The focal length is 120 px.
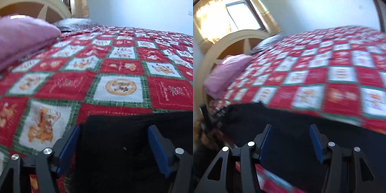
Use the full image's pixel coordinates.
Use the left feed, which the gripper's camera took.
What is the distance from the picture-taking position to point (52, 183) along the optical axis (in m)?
0.047

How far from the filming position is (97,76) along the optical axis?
228mm

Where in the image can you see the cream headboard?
(9,1)

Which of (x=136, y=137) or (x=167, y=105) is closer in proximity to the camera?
(x=136, y=137)

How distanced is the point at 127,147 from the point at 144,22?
7.716ft

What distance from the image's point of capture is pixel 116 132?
11.1 centimetres

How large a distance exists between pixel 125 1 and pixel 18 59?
2.161 m

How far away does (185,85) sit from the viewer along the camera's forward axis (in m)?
0.187

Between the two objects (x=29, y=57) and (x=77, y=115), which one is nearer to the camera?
(x=77, y=115)

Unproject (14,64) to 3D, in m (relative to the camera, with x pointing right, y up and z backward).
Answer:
(-0.304, 0.113, -0.356)

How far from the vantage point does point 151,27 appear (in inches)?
71.19

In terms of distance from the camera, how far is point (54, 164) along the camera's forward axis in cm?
6.6

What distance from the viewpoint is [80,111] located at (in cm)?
15.9

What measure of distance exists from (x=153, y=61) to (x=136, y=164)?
0.921ft

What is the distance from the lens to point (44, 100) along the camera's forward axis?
182 millimetres

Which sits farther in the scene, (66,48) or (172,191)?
(66,48)

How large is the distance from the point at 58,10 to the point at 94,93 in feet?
4.593

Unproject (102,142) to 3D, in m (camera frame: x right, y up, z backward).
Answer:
(0.004, -0.042, -0.105)
